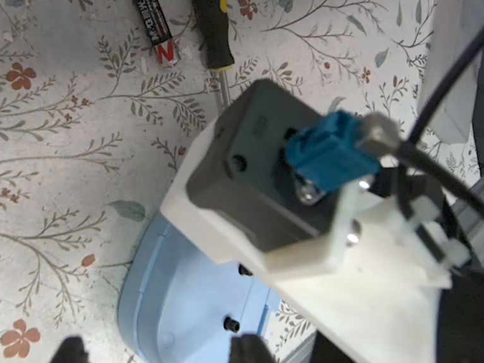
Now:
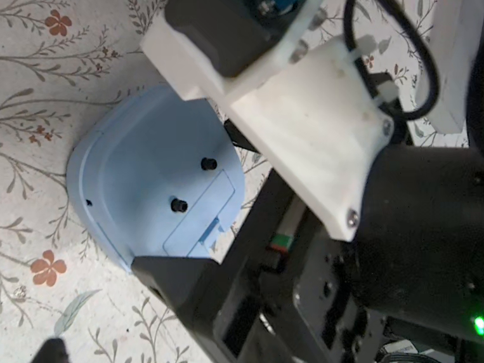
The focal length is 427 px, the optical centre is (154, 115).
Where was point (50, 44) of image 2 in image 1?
[12, 99]
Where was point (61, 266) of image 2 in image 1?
[35, 335]
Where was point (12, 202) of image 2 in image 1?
out of view
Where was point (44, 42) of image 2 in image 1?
[6, 98]
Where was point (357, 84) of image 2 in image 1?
moved
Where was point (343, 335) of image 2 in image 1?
moved
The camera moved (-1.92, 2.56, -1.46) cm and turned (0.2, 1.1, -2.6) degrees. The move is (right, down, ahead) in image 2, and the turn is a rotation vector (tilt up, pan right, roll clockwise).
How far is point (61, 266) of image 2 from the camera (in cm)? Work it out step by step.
Match in image 1: (35, 335)
Lens distortion: small, but non-square pixels can throw off triangulation
Depth by eye: about 22.6 cm
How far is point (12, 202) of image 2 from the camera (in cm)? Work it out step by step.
Match in image 1: out of view, so can't triangulate
Depth by eye: about 21.1 cm
